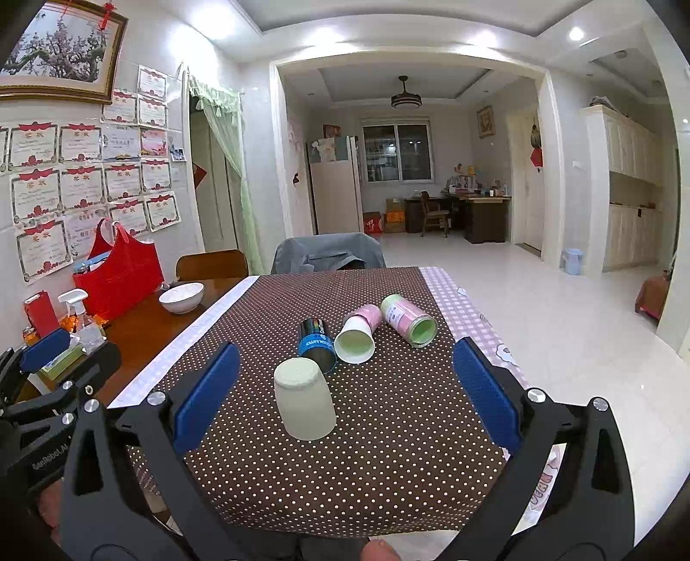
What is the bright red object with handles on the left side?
A red bag

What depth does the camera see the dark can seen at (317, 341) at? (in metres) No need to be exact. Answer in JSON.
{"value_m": 0.5}

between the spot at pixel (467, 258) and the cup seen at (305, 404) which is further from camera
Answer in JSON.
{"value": "spot at pixel (467, 258)"}

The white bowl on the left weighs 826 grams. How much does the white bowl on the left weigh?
The white bowl weighs 826 grams.

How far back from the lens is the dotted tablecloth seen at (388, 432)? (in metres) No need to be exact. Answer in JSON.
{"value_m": 0.3}

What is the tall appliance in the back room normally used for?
It is used to keep food and drinks cold.

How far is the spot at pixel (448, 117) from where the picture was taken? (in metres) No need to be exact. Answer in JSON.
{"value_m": 4.6}

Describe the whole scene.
Two robot gripper arms with blue pads reach over a table covered in a brown cloth with white dots, where several cups and cans are grouped together. Behind it is a bright home with a shiny pale floor, a fridge and a desk in the far room. Rows of certificates hang on the wall to the left.

